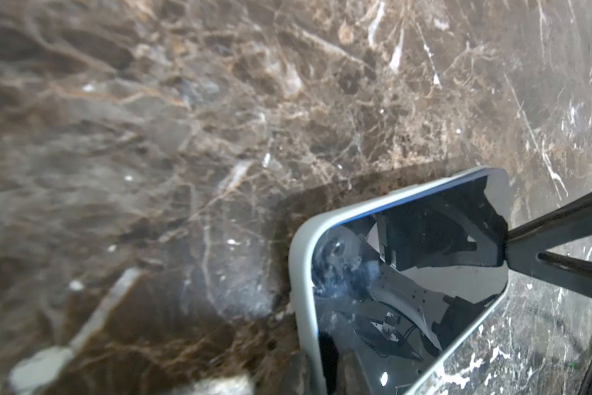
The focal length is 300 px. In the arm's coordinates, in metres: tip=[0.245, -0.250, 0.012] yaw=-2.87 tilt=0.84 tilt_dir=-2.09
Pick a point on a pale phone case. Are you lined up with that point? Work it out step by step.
Pale phone case: pixel (299, 268)
Going straight down, the gripper lands at: (318, 371)
Gap right in the picture ≈ -0.008 m
Gap up in the picture ≈ 0.030 m
Picture right, in the arm's axes = (cos(yaw), sin(yaw)) = (cos(-2.87), sin(-2.87)) = (-0.963, -0.268)
Picture up, in the arm's axes = (-sin(yaw), cos(yaw)) = (0.268, -0.963)
Move = gap right × picture right + gap up × picture up = -0.008 × (-0.963, -0.268) + 0.030 × (0.268, -0.963) = (0.016, -0.027) m
Target = tip + move = (0.245, -0.250) + (0.016, -0.027) = (0.261, -0.277) m
Distance to move = √(0.016² + (-0.027)²) = 0.031 m
Lined up (within 0.02 m)? 0.031 ≥ 0.02, so no
